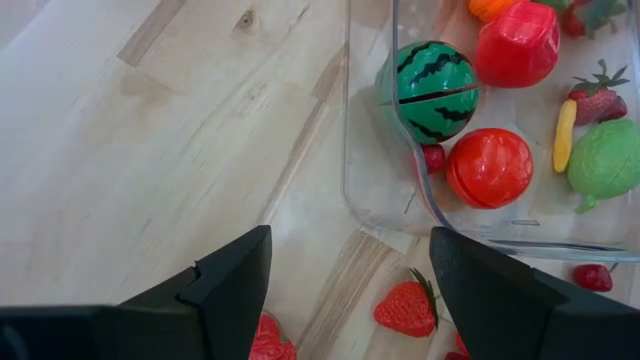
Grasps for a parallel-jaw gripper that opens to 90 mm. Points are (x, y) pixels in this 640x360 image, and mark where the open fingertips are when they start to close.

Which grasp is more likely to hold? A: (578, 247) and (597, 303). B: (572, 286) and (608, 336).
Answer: A

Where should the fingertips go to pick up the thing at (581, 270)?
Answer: [[583, 250], [584, 301]]

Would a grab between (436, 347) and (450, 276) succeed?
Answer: No

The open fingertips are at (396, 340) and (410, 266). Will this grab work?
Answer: Yes

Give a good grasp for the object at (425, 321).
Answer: [[382, 344], [411, 258]]

